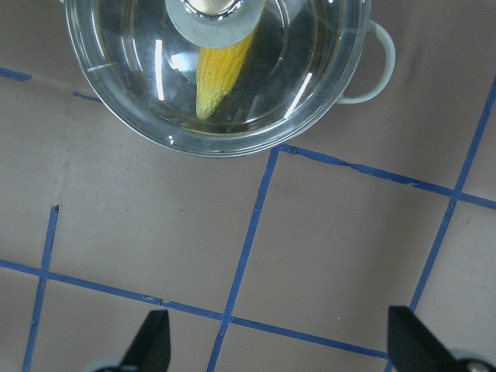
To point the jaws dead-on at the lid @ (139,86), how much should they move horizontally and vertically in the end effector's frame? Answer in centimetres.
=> 11.5 cm left and 13.0 cm up to line up with the lid.
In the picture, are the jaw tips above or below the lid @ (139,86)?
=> In the picture, the jaw tips are below the lid @ (139,86).
